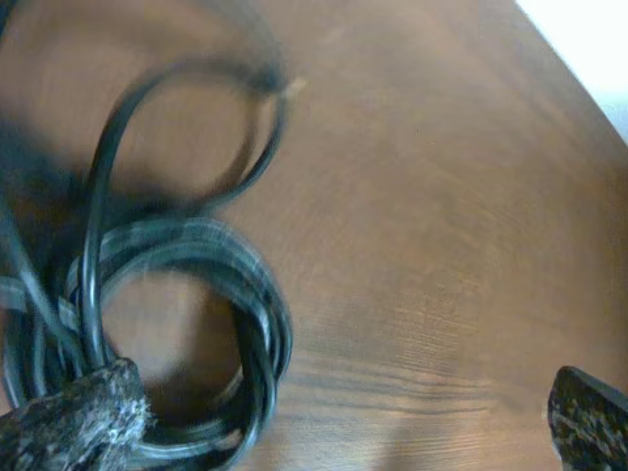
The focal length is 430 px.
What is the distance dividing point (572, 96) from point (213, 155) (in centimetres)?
49.7

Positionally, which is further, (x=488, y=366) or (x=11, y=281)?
(x=488, y=366)

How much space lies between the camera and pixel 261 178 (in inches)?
8.79

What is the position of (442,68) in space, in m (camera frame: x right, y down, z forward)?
(0.103, -0.133, 0.329)

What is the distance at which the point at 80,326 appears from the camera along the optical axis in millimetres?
157

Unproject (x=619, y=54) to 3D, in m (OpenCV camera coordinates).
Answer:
(0.369, -0.219, 0.475)

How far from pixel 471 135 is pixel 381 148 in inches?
4.66

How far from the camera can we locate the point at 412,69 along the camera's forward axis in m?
0.305

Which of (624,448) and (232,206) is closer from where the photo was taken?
(624,448)

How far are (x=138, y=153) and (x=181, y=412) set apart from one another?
114 mm

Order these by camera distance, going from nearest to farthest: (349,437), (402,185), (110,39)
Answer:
(110,39), (349,437), (402,185)

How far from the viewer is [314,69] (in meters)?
0.248

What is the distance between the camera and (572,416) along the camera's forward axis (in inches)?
3.25

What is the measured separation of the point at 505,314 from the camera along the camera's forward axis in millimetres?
376

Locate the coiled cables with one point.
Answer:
[158,314]

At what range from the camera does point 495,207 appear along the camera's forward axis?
14.64 inches

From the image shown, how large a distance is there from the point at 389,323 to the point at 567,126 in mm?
385

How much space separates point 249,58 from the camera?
22.2 cm
